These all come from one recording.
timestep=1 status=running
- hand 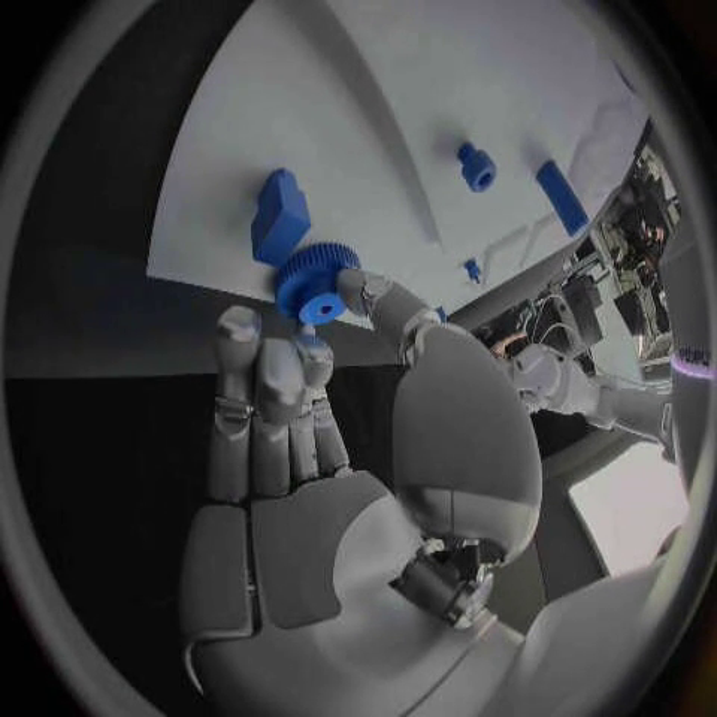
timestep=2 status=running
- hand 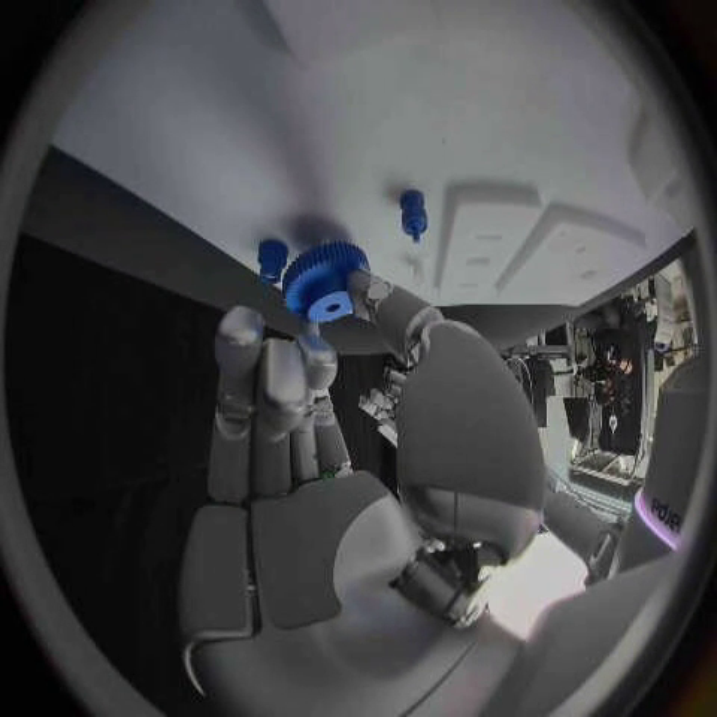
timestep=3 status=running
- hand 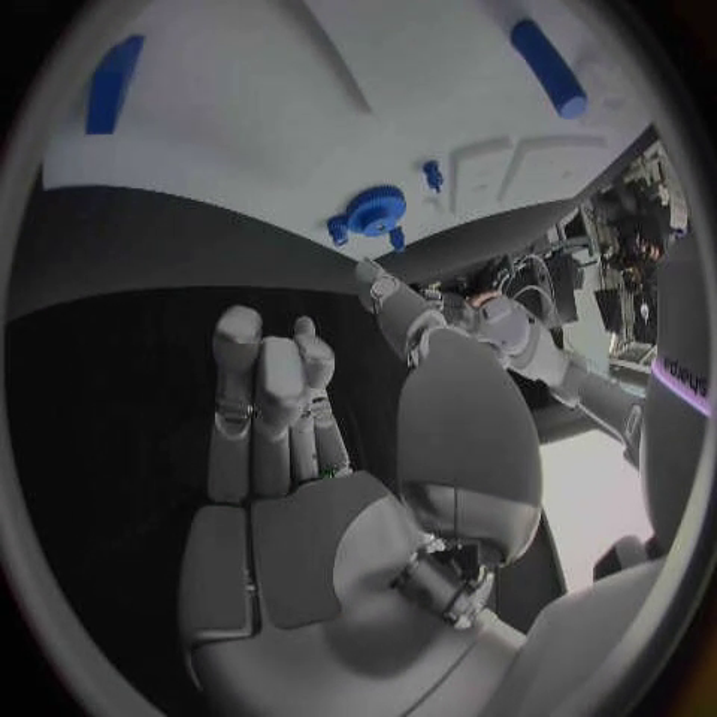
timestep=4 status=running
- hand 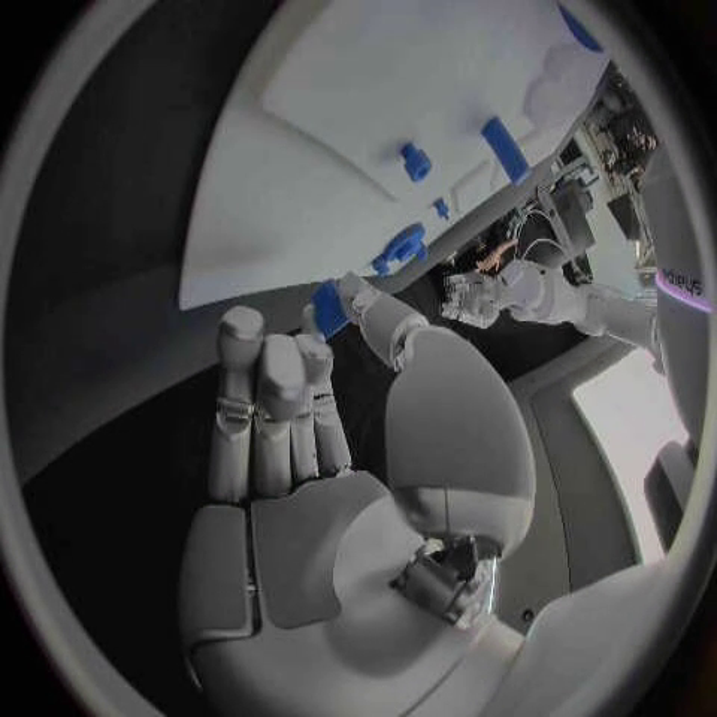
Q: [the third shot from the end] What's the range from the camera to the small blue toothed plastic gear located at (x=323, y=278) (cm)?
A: 12.2 cm
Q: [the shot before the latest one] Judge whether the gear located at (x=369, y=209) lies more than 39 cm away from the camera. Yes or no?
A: No
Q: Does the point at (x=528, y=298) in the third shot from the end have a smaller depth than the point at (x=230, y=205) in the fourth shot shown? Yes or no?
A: No
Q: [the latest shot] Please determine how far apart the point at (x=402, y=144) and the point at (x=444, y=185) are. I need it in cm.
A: 12.8 cm
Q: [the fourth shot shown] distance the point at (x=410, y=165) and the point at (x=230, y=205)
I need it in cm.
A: 8.6 cm
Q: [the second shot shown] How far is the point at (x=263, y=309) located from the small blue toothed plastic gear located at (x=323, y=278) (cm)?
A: 20.7 cm
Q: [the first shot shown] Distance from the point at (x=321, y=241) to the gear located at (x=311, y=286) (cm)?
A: 2.3 cm
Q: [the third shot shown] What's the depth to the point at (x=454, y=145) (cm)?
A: 11.3 cm
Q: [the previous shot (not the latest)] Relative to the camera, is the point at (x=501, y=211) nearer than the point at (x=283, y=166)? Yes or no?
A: No
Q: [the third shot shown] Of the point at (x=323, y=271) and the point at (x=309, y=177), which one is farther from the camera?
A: The point at (x=323, y=271)
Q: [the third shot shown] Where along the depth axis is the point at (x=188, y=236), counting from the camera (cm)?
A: 13.5 cm
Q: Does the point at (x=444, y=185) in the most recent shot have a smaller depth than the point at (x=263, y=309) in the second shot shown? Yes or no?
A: Yes
